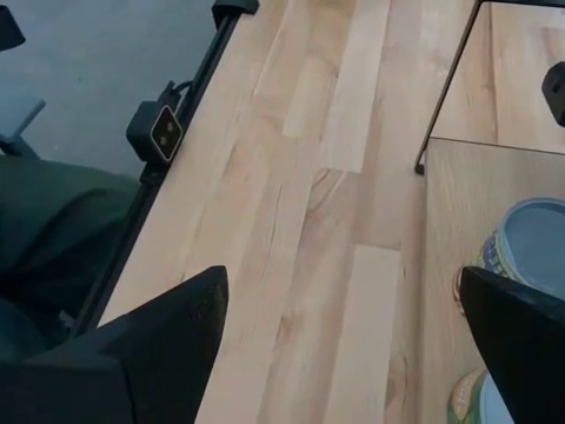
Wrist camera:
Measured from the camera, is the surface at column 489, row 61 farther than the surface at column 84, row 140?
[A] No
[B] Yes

[A] No

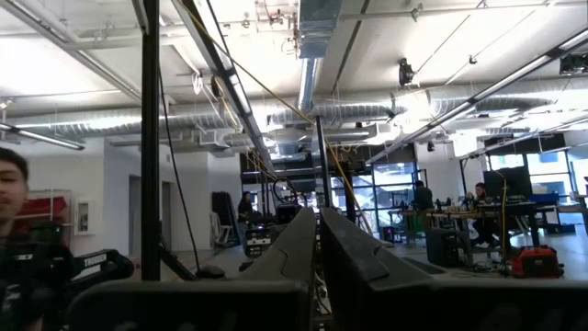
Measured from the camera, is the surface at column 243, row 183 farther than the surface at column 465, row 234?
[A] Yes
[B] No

[A] Yes

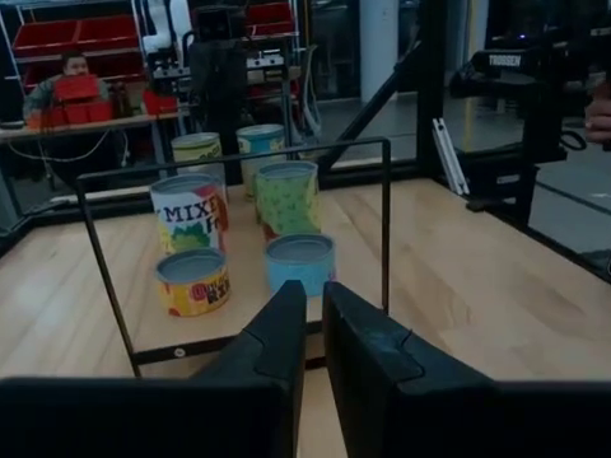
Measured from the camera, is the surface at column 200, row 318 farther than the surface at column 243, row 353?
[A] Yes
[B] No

[A] Yes

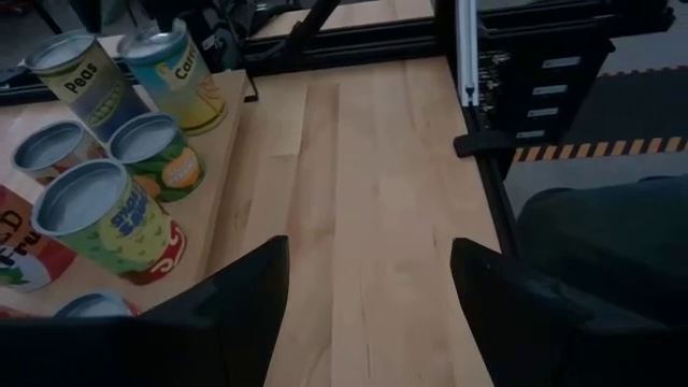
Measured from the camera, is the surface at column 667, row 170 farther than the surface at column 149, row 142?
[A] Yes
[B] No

[A] Yes

